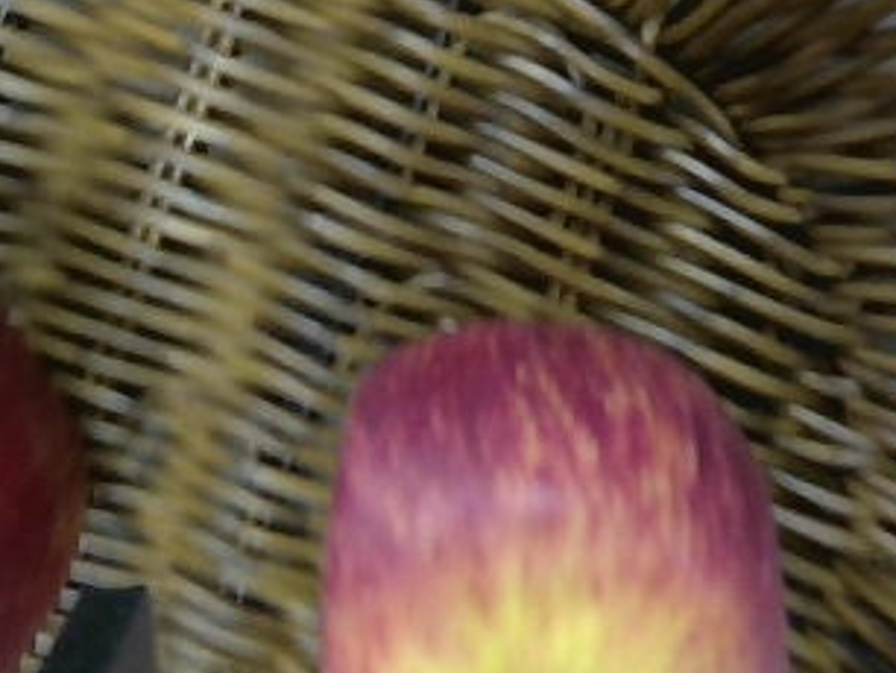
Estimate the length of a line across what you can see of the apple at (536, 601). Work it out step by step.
Actual size ~ 6.0 cm
Edges: (323, 601), (783, 601)
Apparent size = 783 - 323 = 460 px
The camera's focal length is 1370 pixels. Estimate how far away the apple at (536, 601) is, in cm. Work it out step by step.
Depth = focal length * actual size / apparent size = 1370 * 6.0 / 460 = 17.9 cm
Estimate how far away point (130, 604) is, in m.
0.138
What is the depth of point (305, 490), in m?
0.246
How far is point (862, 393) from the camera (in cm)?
22.5
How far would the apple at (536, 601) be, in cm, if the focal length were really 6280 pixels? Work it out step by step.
Depth = focal length * actual size / apparent size = 6280 * 6.0 / 460 = 81.9 cm
